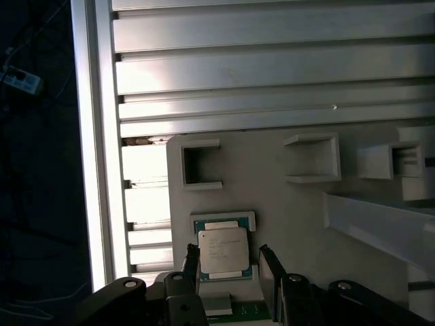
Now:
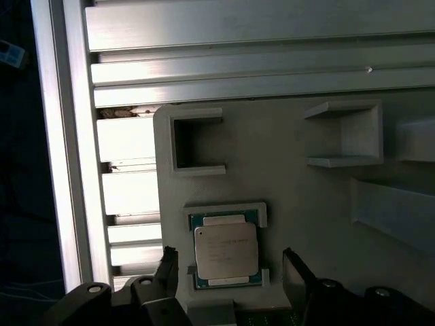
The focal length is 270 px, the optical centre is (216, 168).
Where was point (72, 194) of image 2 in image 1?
[100, 205]
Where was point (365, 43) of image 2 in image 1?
[330, 87]
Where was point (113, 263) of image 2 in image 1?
[131, 263]
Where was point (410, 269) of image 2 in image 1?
[374, 266]
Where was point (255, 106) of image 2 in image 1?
[246, 136]
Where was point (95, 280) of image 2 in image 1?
[117, 276]
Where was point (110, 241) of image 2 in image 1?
[130, 244]
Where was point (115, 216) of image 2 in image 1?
[133, 224]
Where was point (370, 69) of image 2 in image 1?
[335, 107]
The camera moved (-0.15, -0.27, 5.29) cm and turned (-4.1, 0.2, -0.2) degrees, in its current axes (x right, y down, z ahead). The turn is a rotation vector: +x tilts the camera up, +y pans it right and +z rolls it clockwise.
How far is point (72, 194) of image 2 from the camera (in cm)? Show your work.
Match in image 1: (100, 205)
Lens distortion: small
Without the rotation = (100, 205) rotated by (4.1, -0.2, 0.2) degrees = (100, 185)
Disparity in x = 100 - 72 = 28 px
Pixels from centre = 100 - 216 = -116 px
Depth = (focal length · move right - pixels from centre · move ahead) / disparity = (270 · (-0.15) - (-116) · 5.29) / 28 = (-40.5 - (-613.64)) / 28 = 573.14 / 28 = 20.5 cm
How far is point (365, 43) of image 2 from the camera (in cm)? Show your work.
Match in image 1: (330, 87)
Lens distortion: small
Without the rotation = (330, 87) rotated by (4.1, -0.2, 0.2) degrees = (332, 66)
Disparity in x = 332 - 365 = -33 px
Pixels from centre = 332 - 216 = 116 px
Depth = (focal length · move right - pixels from centre · move ahead) / disparity = (270 · (-0.15) - 116 · 5.29) / (-33) = (-40.5 - 613.64) / (-33) = -654.14 / (-33) = 19.8 cm
